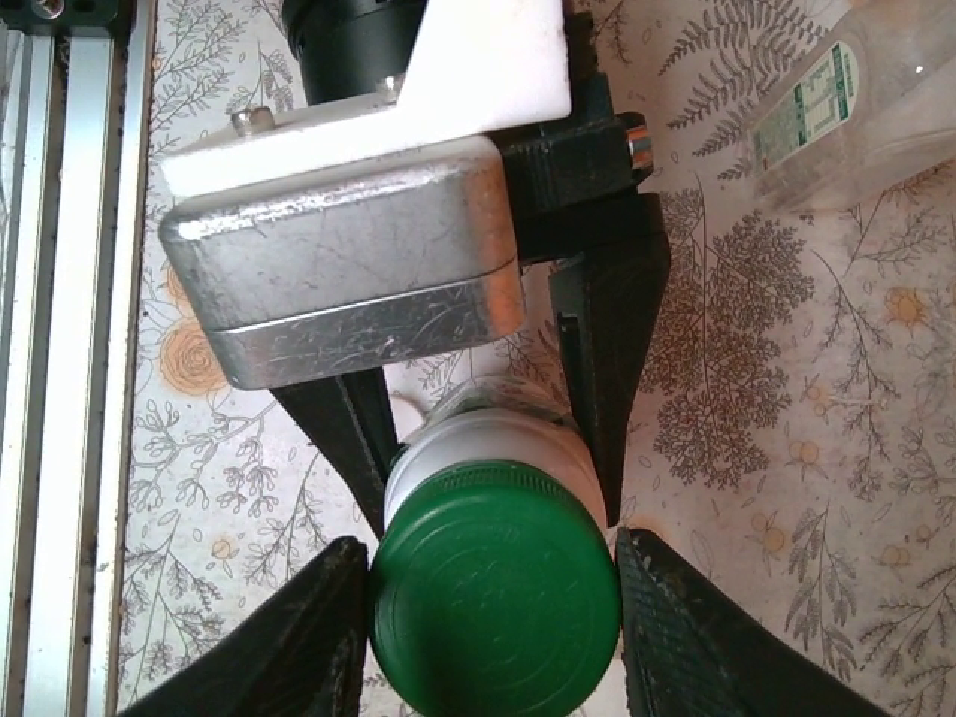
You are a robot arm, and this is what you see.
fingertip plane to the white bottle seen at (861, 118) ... 163 millimeters
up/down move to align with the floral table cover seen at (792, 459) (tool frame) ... 103 millimeters down
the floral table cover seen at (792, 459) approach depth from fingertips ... 169 millimeters
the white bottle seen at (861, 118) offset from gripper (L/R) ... 140 millimeters to the right
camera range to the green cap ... 88 millimeters
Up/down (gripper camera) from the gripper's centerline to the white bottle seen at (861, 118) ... Up
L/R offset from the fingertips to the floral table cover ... 156 millimeters to the right
